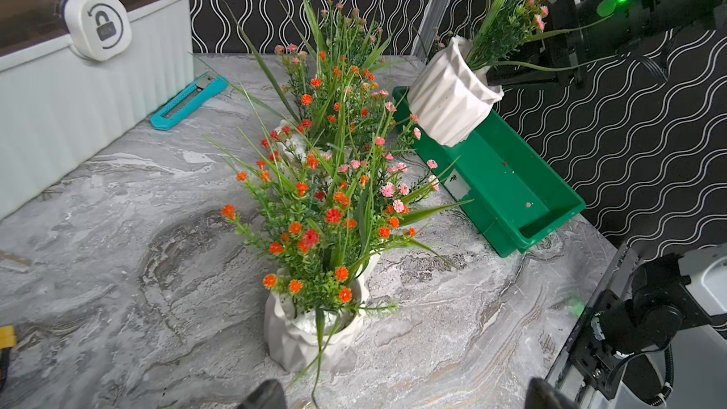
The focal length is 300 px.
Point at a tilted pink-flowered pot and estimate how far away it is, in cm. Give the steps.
Location: (451, 98)
Endpoints: (426, 66), (483, 121)
Apparent size = sqrt((483 - 426)^2 + (121 - 66)^2) = 79 px
Physical size: about 8.4 cm
Depth = focal length * physical size / apparent size = 300 * 8.4 / 79 = 31.9 cm
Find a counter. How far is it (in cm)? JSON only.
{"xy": [123, 301], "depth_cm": 26.7}
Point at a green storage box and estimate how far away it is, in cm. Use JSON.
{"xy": [532, 193], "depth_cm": 66.1}
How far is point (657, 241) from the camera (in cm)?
65.6
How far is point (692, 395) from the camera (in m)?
0.481
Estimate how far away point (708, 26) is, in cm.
26.8
